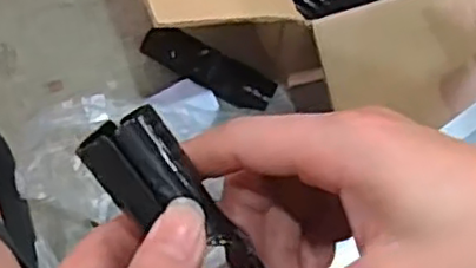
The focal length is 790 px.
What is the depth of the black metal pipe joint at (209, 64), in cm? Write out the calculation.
Opposite edges: (144, 36), (270, 101)
Real size ~ 13.2 cm
Apparent size = sqrt((270 - 144)**2 + (101 - 36)**2) = 142 px
Depth = focal length * real size / apparent size = 790 * 13.2 / 142 = 73.4 cm
